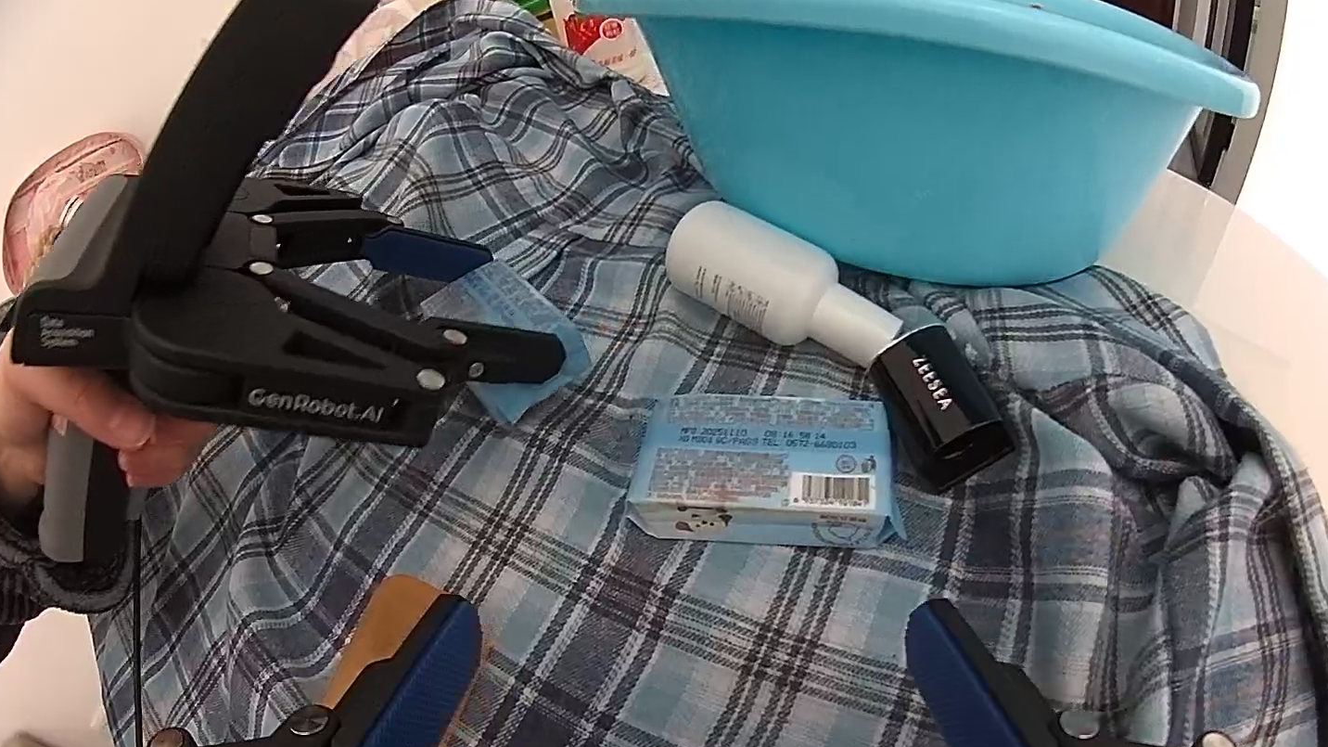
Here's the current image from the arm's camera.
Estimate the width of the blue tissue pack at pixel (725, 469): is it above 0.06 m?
no

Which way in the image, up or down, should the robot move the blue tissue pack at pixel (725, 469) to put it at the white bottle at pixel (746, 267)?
up

